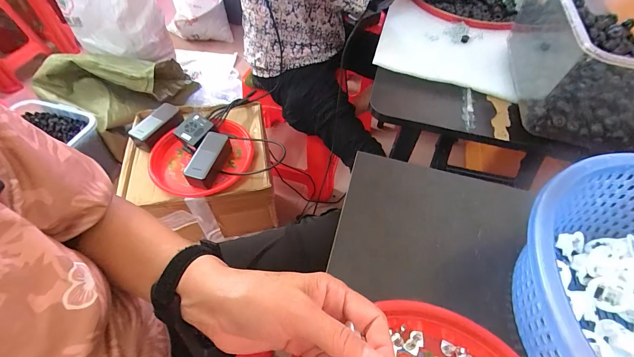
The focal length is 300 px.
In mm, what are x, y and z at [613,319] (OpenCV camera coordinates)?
(286, 136, 287)

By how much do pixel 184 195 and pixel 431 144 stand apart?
1.680 feet

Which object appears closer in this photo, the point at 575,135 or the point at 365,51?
the point at 575,135

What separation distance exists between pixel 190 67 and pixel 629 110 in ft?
5.33

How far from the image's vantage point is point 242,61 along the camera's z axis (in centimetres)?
175.1

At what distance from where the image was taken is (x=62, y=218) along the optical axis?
0.24 metres

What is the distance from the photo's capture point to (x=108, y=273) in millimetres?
268

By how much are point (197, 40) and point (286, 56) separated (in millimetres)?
1180

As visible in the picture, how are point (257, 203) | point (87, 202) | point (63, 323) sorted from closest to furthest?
point (63, 323)
point (87, 202)
point (257, 203)

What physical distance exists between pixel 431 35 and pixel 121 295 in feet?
2.13

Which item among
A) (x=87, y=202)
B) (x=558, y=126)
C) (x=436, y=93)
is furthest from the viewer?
(x=436, y=93)

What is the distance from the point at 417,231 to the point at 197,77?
150.9 centimetres

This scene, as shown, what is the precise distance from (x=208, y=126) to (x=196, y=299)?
58.0 centimetres

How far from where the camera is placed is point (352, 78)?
63.47 inches

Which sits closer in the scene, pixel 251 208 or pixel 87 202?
pixel 87 202

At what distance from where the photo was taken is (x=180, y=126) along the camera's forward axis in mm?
722

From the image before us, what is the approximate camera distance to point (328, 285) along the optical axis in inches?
8.50

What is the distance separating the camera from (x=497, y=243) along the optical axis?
337mm

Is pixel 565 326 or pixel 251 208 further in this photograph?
pixel 251 208

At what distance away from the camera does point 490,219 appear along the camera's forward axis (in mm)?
349

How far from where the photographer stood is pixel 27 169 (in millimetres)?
221

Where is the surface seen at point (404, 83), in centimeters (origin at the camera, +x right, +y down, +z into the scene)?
(14.3, -15.7, 48.9)

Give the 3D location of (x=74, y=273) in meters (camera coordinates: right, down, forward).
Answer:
(-0.180, 0.070, 0.220)
